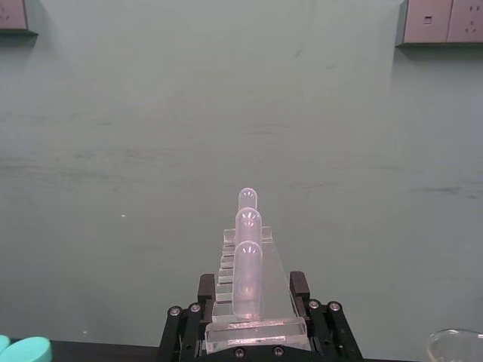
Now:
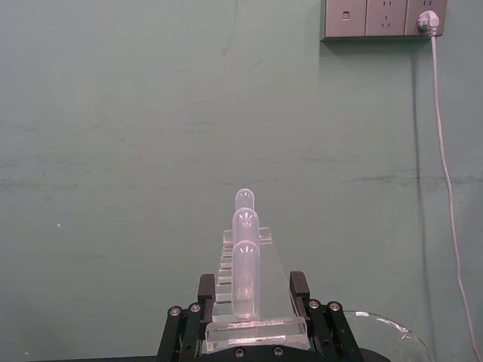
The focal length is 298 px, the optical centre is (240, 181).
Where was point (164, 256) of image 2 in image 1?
[219, 253]
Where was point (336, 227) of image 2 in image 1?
[395, 236]
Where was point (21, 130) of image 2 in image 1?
[96, 124]
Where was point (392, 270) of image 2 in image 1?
[451, 284]
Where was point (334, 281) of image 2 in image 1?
[388, 291]
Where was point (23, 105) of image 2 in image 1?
[99, 101]
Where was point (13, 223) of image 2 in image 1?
[82, 211]
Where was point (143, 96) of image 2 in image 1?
[213, 95]
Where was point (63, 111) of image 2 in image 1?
[135, 108]
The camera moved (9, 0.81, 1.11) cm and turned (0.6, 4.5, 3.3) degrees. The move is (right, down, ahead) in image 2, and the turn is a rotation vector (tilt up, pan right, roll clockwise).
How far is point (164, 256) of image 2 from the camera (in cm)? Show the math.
Match in image 1: (219, 253)
Lens distortion: small
Corrected for the turn = (219, 253) rotated by (-0.6, -4.5, -3.3) degrees = (200, 259)
Shift in x = 200 − 164 = 36 px
Pixels from centre = 200 − 240 = -40 px
Depth = (focal length × move right − pixels from centre × move ahead) ÷ shift = (298 × 9 − (-40) × 1.11) ÷ 36 = (2682 − (-44.4)) ÷ 36 = 2726.4 ÷ 36 = 75.7 cm
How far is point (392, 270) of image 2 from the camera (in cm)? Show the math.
Match in image 1: (451, 284)
Lens distortion: small
Corrected for the turn = (451, 284) rotated by (-0.6, -4.5, -3.3) degrees = (424, 271)
Shift in x = 424 − 392 = 32 px
Pixels from centre = 424 − 240 = 184 px
Depth = (focal length × move right − pixels from centre × move ahead) ÷ shift = (298 × 9 − 184 × 1.11) ÷ 32 = (2682 − 204.24) ÷ 32 = 2477.76 ÷ 32 = 77.4 cm
